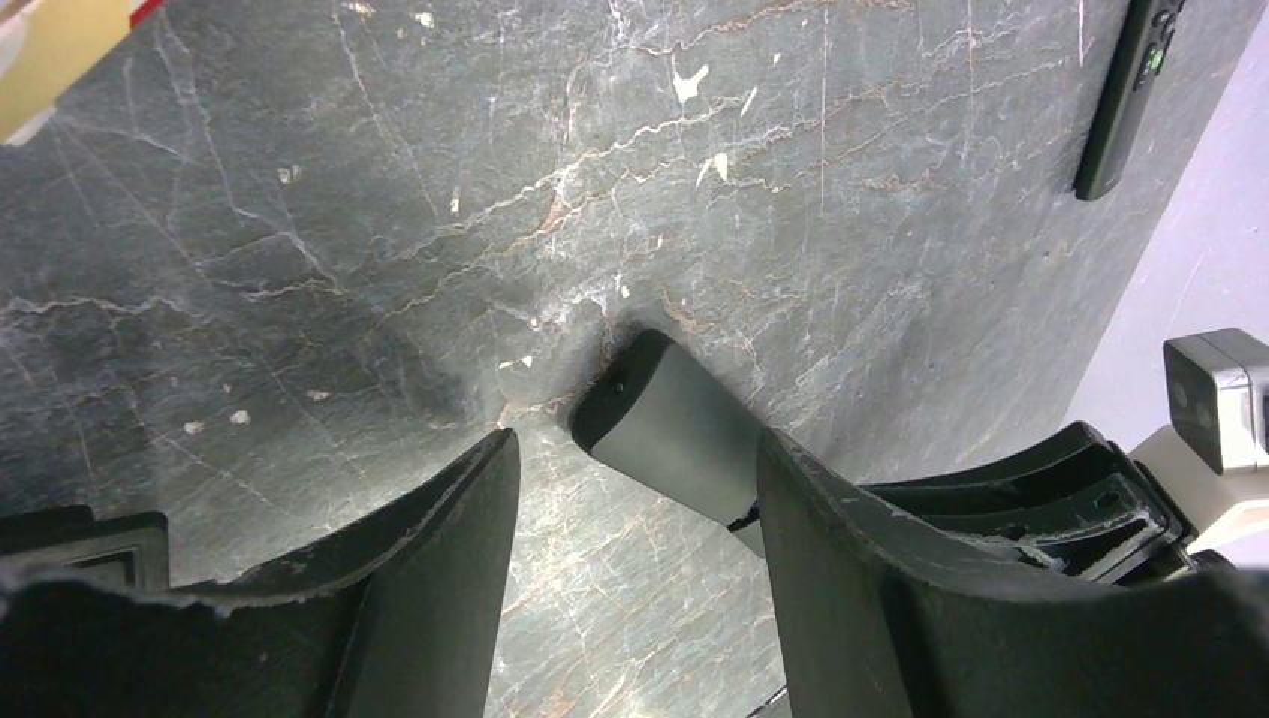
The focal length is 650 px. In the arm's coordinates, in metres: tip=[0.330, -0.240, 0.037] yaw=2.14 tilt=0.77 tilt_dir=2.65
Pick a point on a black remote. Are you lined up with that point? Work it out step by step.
Black remote: at (1094, 186)
Where the gripper would land if lowered vertically: (565, 390)
Gap right in the image: about 0.342 m
Gap up in the image: about -0.005 m (measured parallel to the ground, though from here the point appears above the landing spot)
Image right, in the arm's axes = (cos(yaw), sin(yaw)) = (cos(2.14), sin(2.14)) = (-0.539, 0.842)
Image up, in the arm's axes = (-sin(yaw), cos(yaw)) = (-0.842, -0.539)
Move = gap right * image right + gap up * image up = 0.342 * (-0.539, 0.842) + (-0.005) * (-0.842, -0.539) = (-0.180, 0.291) m
New position = tip + move = (0.330, -0.240) + (-0.180, 0.291) = (0.150, 0.051) m
Length of the move = sqrt((-0.180)^2 + 0.291^2) = 0.342 m
Lined up (within 0.02 m)? 0.342 >= 0.02, so no
